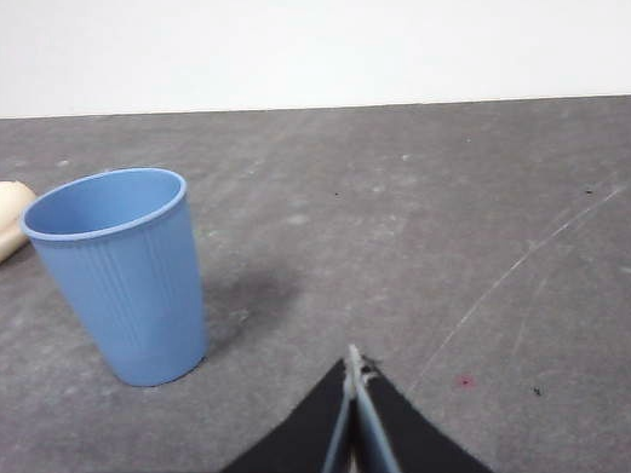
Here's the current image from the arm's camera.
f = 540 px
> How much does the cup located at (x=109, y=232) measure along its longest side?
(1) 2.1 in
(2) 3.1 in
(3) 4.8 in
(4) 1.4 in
(3)
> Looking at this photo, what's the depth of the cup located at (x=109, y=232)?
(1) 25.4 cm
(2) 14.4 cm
(1)
